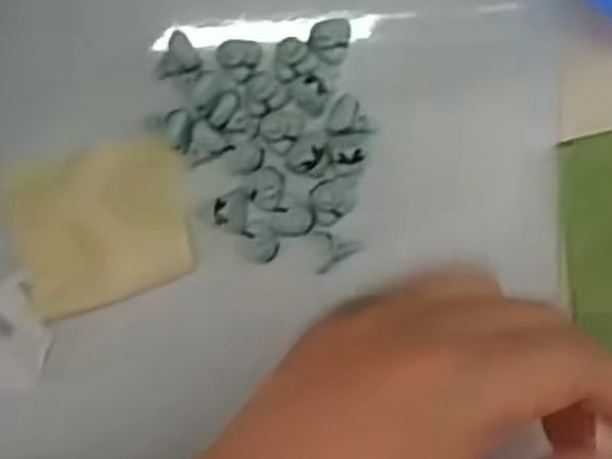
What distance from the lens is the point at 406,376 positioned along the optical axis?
0.184 m

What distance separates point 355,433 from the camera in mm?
183

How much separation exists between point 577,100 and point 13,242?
0.549 feet

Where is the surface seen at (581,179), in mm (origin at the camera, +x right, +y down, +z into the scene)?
(76, -14, 247)

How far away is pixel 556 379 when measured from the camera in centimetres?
18.9

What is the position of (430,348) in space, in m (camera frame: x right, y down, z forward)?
(0.027, 0.026, 0.185)

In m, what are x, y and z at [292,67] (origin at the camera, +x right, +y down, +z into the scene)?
(-0.004, -0.046, 0.243)

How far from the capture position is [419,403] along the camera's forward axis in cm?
18.1

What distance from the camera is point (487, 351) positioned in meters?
0.185

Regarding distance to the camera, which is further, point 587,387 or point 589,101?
point 589,101

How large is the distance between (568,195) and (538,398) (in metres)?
0.079

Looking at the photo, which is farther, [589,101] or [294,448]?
[589,101]

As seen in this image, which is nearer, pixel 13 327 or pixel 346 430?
pixel 346 430

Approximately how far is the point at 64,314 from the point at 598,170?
0.159 meters

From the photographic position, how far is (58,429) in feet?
0.794

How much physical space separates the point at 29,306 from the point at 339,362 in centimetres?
10.6

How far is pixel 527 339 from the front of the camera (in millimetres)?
189

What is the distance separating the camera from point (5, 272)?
0.798 feet

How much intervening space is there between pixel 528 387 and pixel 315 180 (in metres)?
0.090

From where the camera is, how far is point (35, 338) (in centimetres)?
24.9

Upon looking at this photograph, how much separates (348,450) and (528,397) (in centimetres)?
4.0
